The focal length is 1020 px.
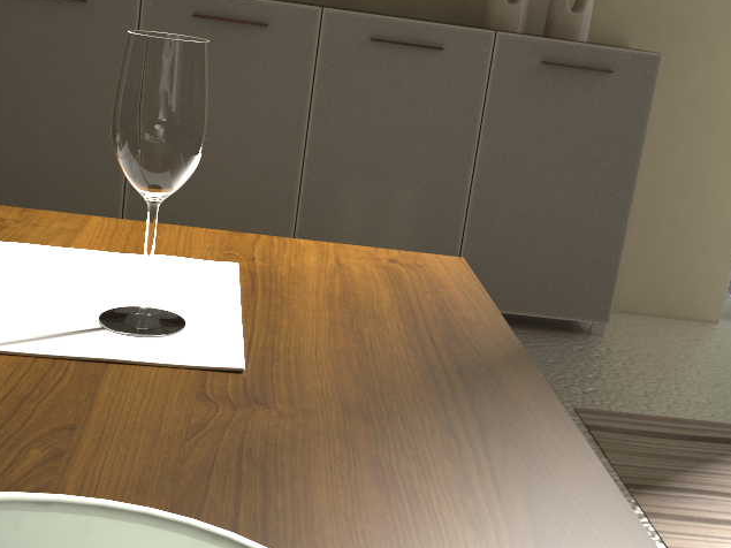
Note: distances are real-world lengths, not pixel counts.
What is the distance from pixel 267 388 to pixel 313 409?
0.14 ft

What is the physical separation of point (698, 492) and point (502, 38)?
159 cm

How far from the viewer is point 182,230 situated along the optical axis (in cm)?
115

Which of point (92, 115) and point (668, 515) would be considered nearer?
point (668, 515)

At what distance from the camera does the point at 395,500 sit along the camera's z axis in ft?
2.00

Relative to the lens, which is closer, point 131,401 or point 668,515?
point 131,401

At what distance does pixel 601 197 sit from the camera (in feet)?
11.6

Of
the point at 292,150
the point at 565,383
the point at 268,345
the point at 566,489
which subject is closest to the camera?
the point at 566,489

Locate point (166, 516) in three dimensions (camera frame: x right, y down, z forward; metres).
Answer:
(-0.06, 0.08, 0.34)

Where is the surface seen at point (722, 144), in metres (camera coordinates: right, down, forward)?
(1.36, -0.49, 3.88)

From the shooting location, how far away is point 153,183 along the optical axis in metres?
0.78

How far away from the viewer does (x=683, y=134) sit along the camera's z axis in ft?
12.6

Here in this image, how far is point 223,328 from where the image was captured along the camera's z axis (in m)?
0.84

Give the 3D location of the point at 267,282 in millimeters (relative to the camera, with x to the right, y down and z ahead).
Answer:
(-96, 8, 1001)

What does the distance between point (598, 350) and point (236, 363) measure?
114 inches

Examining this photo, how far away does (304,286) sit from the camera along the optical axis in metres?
1.01

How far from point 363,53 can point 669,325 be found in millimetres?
1623

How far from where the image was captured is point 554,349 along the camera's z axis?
3.48 m

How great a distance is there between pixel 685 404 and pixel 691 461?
44cm

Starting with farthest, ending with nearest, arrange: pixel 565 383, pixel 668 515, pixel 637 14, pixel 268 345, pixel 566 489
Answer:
1. pixel 637 14
2. pixel 565 383
3. pixel 668 515
4. pixel 268 345
5. pixel 566 489

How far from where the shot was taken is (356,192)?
11.4ft

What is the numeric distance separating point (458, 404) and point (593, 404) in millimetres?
2356

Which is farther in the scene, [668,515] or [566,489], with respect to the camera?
[668,515]
